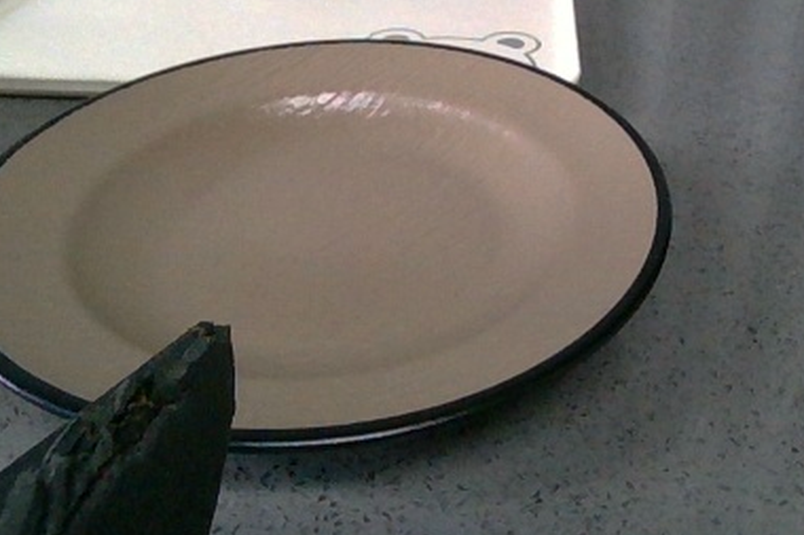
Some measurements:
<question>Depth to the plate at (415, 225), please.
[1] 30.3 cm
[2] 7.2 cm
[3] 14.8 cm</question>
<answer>1</answer>
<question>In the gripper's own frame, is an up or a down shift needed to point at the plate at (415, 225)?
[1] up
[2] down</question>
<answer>2</answer>
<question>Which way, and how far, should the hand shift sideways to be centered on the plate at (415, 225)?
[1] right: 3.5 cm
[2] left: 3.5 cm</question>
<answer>2</answer>
